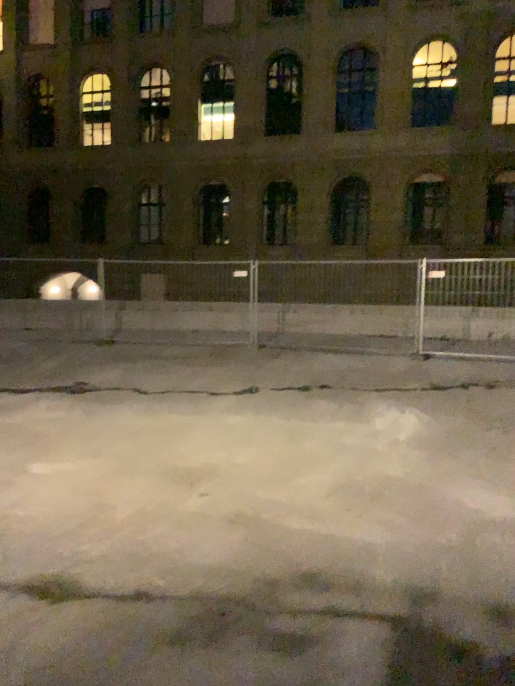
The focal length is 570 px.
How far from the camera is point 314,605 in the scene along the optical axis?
2.79 m

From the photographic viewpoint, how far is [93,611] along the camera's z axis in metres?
2.77

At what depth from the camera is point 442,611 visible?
2.72 meters

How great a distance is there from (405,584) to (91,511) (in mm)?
2130

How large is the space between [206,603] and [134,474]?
1.97 meters

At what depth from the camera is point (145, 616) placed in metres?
2.72

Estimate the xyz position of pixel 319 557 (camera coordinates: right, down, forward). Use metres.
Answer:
(0.36, 1.27, 3.29)

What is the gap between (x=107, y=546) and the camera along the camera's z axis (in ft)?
11.3

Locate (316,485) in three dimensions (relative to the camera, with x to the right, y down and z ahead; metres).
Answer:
(0.46, 1.16, 4.45)

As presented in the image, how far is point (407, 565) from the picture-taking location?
10.4 feet

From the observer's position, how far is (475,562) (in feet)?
10.4

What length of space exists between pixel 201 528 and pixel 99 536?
2.08ft

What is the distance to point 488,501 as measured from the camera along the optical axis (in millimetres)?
4020

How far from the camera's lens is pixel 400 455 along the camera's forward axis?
4.94 metres

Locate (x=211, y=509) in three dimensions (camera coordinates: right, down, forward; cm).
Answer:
(-31, 121, 400)
